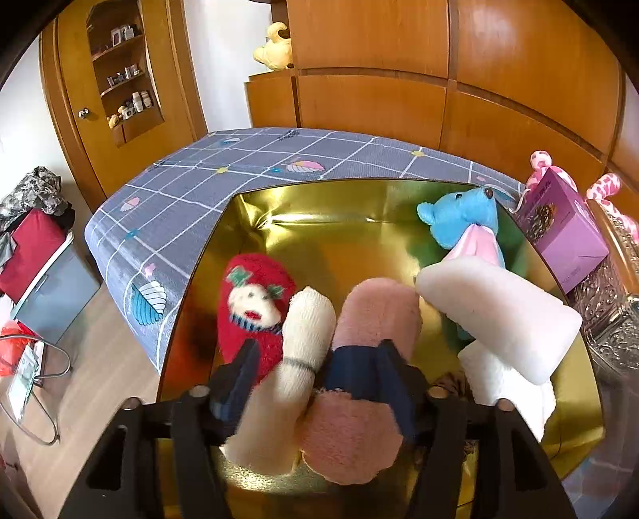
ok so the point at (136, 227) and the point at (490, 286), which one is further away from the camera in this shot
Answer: the point at (136, 227)
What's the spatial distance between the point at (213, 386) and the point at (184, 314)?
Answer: 7.8 centimetres
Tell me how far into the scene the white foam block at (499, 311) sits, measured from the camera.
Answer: 9.4 centimetres
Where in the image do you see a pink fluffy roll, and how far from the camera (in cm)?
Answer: (368, 359), 12.1 centimetres
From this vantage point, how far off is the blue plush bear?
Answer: 17.7 centimetres
